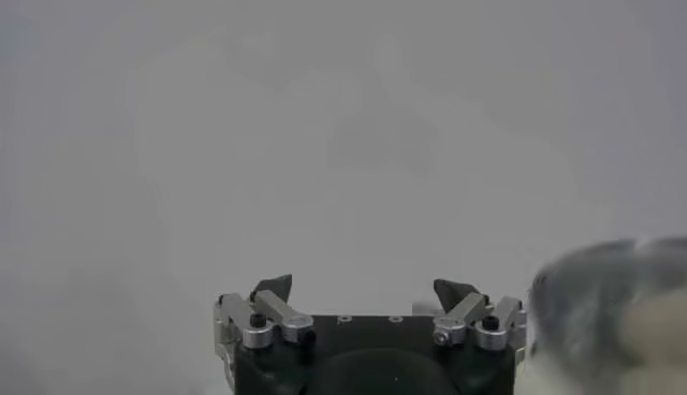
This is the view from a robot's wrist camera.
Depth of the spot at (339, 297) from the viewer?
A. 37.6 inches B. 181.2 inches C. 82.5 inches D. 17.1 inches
D
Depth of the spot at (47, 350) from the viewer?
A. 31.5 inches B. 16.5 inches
B
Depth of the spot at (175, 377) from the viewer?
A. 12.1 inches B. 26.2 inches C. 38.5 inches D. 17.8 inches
D
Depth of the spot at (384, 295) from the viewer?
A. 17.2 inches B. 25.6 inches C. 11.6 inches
A
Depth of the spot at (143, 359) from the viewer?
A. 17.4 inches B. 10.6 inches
A
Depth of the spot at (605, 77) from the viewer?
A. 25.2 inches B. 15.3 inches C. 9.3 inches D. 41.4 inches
B
